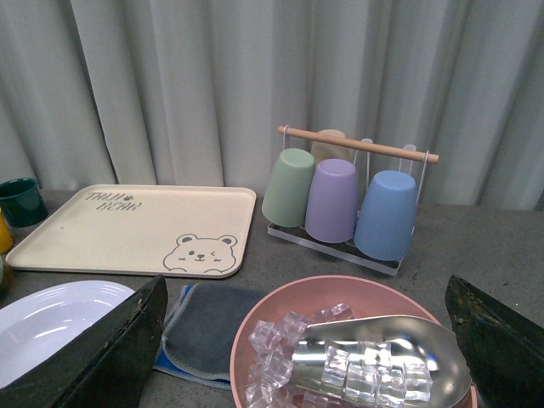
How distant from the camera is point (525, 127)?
625mm

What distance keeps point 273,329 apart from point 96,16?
55.6cm

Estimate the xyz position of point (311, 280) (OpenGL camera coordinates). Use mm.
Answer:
(43, -78, -369)

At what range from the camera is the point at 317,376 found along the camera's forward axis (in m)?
0.296

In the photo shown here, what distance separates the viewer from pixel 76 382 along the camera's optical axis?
6.1cm

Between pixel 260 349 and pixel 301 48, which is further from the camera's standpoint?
pixel 301 48

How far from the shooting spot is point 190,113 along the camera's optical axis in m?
0.629

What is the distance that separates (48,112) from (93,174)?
0.149 meters

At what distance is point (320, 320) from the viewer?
0.357 meters

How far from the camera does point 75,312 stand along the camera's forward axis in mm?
438

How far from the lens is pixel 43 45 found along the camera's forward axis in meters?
0.583

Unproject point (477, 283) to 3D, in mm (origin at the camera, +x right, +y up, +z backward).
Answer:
(306, -112, -501)

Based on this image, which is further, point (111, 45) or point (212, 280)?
point (111, 45)

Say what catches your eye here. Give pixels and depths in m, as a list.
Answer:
- scoop [357,358]: 0.299 m
- cup rack [361,145]: 0.519 m

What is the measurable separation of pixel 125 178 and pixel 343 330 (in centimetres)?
59.7

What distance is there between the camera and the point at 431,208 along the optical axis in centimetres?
68.8

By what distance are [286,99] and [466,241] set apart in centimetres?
40.7
